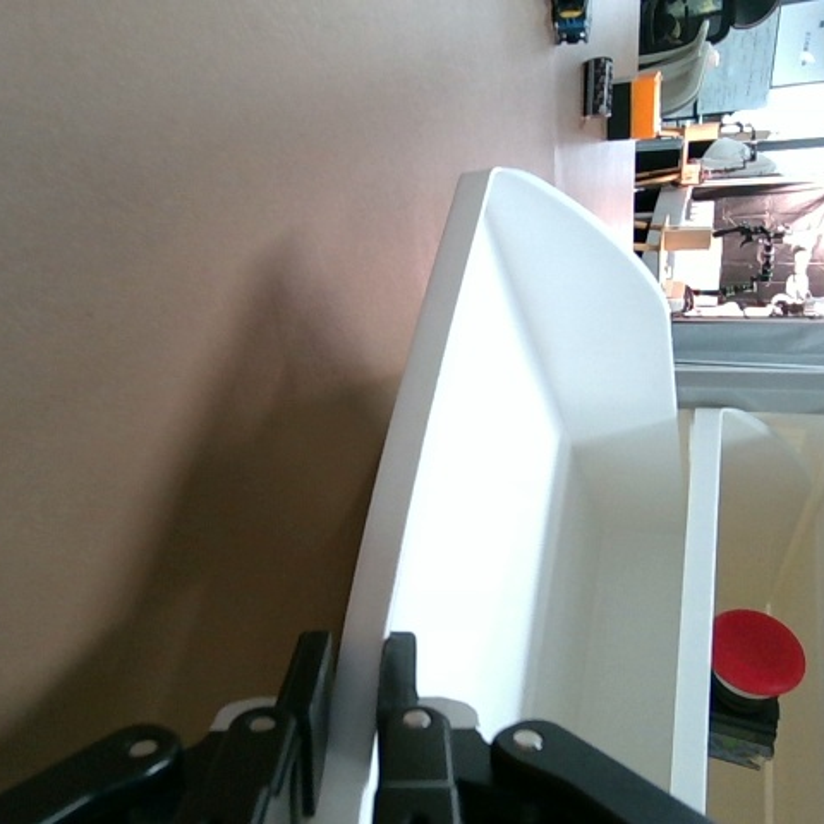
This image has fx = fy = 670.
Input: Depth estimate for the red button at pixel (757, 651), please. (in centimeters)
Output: around 27.0 cm
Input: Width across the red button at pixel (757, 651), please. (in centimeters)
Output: around 3.5 cm
